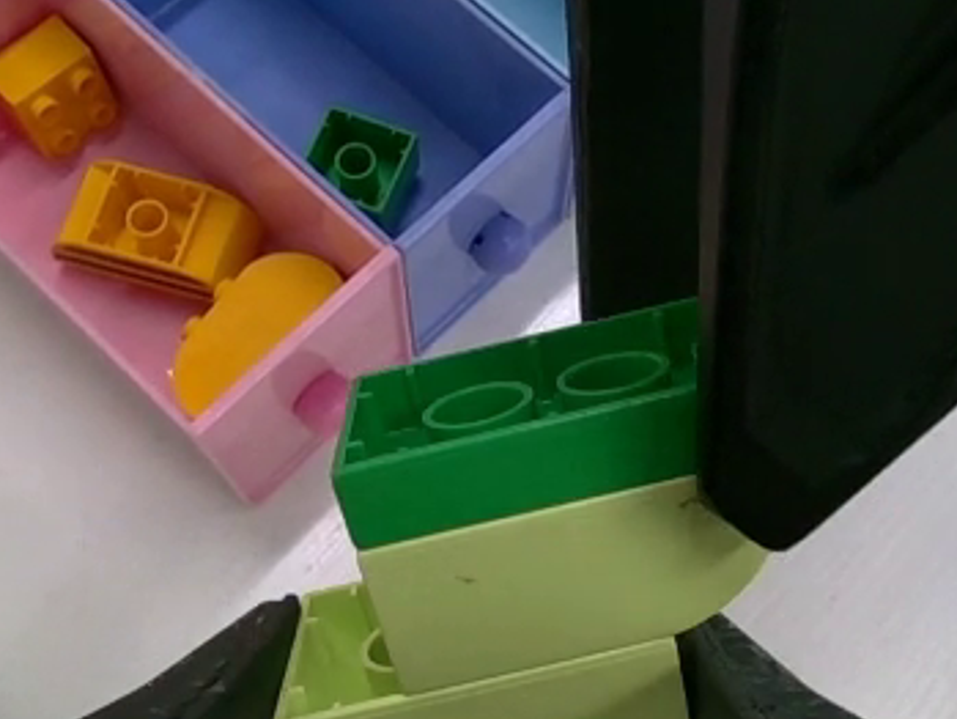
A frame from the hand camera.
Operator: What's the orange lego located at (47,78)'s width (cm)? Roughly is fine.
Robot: About 3cm.
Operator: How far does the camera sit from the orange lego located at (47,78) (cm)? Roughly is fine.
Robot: About 34cm.
